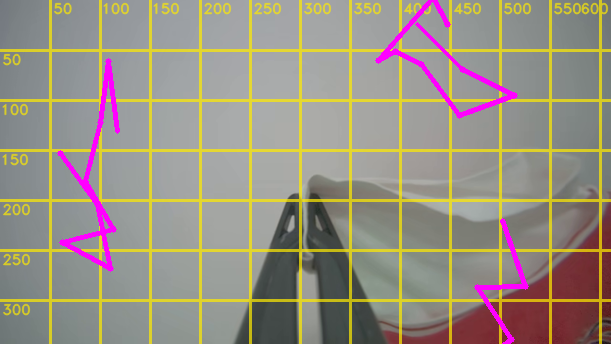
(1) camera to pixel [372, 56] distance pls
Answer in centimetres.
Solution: 39.0 cm
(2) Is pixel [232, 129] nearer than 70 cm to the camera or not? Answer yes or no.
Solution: yes
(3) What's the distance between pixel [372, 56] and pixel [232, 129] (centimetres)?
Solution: 25.9 cm
